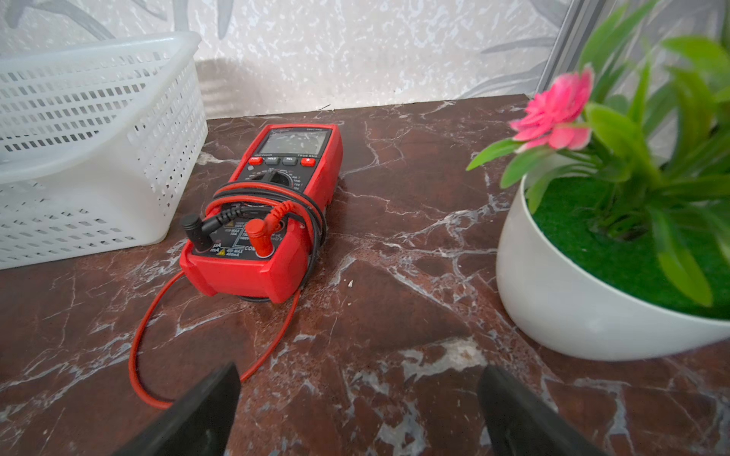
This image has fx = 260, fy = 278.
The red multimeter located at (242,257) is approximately 7.7 centimeters in width.
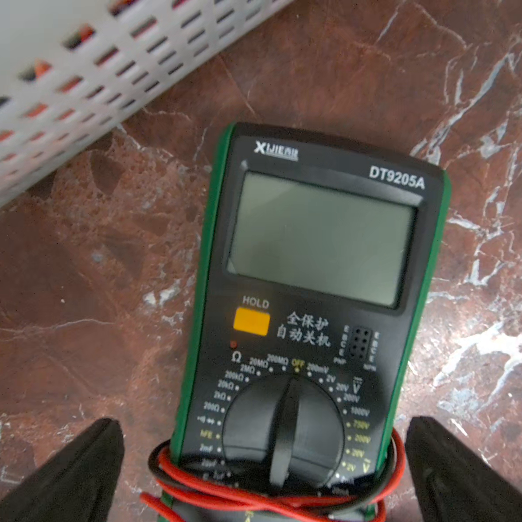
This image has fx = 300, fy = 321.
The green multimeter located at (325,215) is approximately 8.0 centimeters in width.
